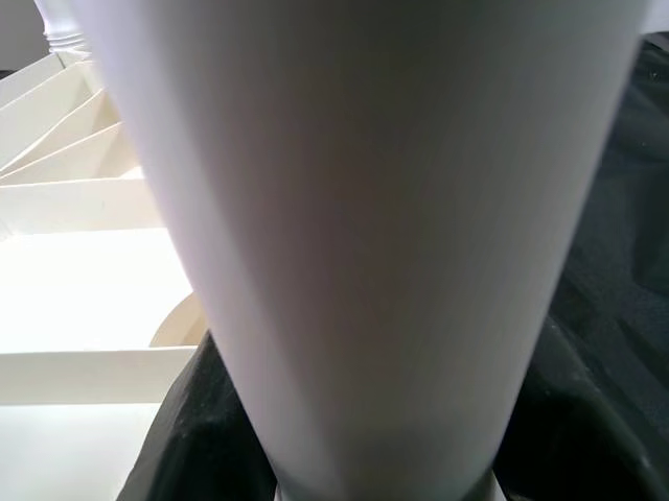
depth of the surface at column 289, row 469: 6.2 centimetres
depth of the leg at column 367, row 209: 4.5 centimetres
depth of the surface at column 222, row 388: 6.1 centimetres
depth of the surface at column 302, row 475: 6.1 centimetres
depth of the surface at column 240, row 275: 5.2 centimetres
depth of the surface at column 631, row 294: 22.4 centimetres
